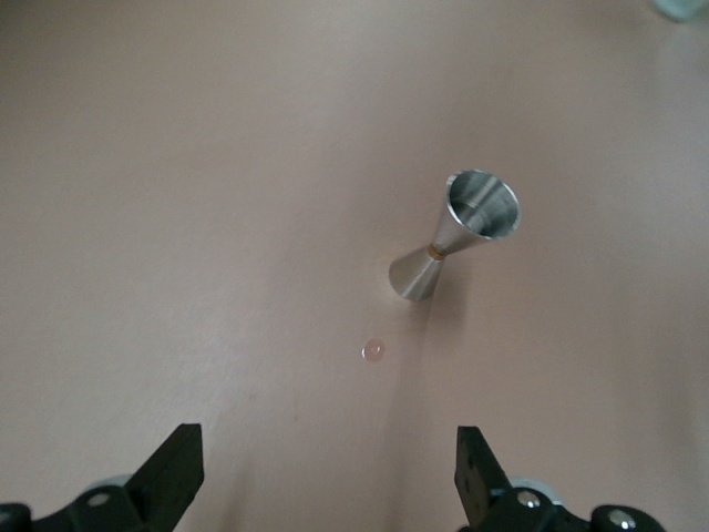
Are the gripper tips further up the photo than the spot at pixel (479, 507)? Yes.
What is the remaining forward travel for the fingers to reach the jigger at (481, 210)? 12.3 cm.
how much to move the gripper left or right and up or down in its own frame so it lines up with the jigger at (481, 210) 9.0 cm to the right, 9.1 cm up.
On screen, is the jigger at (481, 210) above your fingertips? Yes.
